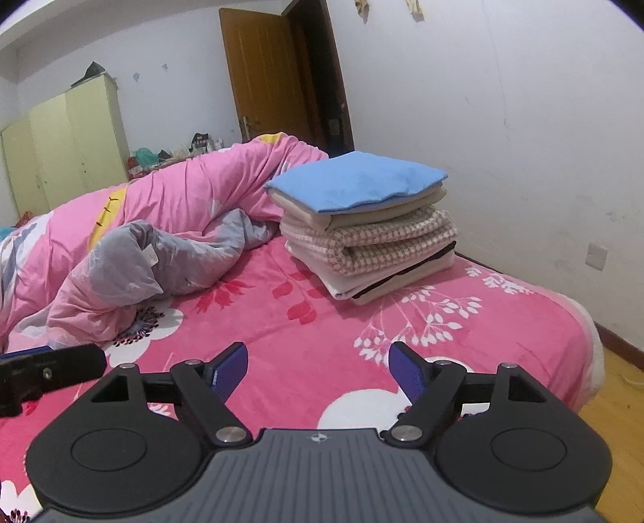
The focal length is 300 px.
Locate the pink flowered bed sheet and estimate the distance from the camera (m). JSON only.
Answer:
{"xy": [302, 342], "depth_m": 0.417}

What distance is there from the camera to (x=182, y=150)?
214.3 cm

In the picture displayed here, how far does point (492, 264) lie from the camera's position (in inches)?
48.99

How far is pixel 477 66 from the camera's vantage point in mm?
867

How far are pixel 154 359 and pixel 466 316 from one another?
1.626 feet

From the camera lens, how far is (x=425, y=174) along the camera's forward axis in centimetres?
43.5

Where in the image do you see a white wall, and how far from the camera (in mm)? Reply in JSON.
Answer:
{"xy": [503, 141], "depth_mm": 938}

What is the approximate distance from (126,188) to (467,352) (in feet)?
2.628

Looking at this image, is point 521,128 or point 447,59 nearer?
point 521,128

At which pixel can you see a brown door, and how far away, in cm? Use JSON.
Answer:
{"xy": [266, 73], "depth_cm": 201.5}

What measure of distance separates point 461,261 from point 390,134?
4.293 feet

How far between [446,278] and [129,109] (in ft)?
8.721

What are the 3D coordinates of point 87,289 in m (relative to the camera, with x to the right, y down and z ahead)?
(-0.445, 0.028, 0.444)

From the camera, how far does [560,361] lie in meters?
0.286

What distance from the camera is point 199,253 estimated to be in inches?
22.67

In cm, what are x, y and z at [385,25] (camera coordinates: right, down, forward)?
(34.4, -132.9, 116.2)

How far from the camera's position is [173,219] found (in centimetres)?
65.4

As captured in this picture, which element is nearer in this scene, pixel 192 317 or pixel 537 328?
pixel 537 328

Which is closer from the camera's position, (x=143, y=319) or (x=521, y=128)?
(x=143, y=319)

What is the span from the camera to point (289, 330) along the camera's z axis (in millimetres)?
450
